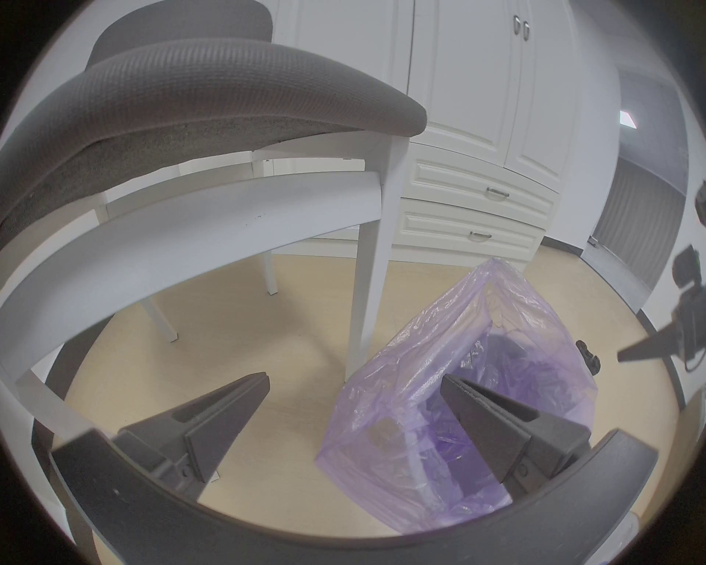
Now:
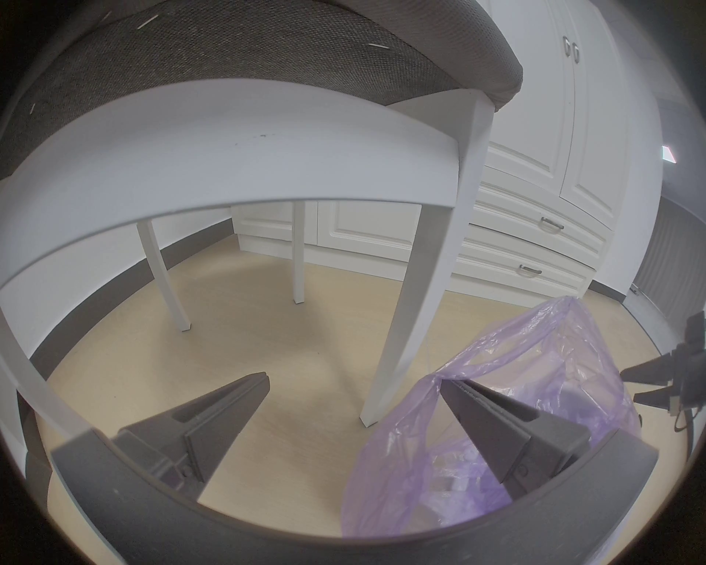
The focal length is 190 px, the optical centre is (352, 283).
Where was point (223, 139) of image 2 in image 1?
[242, 227]
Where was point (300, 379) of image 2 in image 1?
[289, 360]
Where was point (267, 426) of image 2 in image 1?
[271, 406]
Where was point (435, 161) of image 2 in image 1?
[362, 195]
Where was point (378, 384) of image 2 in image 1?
[352, 348]
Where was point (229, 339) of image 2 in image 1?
[217, 340]
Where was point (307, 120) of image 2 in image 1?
[282, 203]
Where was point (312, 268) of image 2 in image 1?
[278, 259]
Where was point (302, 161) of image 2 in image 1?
[283, 227]
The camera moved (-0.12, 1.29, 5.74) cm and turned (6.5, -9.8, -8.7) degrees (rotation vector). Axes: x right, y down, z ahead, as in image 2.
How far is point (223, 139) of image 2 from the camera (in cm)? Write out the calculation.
Same point in image 1: (242, 227)
Lens distortion: too large to triangulate
Depth by eye ≈ 3.6 cm
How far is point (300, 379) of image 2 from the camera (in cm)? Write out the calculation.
Same point in image 1: (289, 360)
Lens distortion: too large to triangulate
Depth by eye ≈ 34.6 cm
